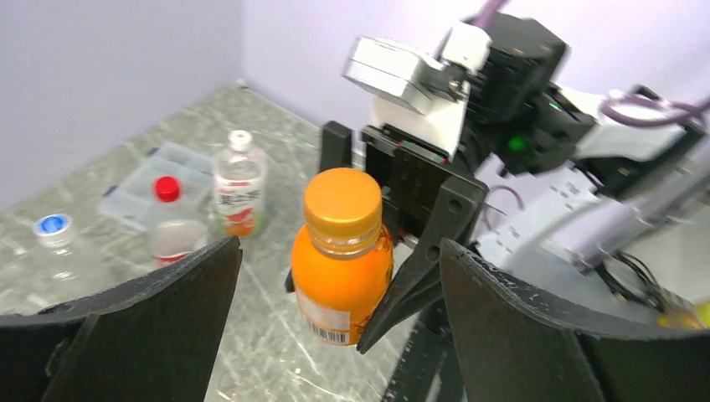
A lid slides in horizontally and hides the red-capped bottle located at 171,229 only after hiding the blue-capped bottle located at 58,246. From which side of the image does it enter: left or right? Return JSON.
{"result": "left"}
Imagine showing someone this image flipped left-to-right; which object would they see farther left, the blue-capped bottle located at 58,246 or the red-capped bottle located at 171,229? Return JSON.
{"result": "the red-capped bottle"}
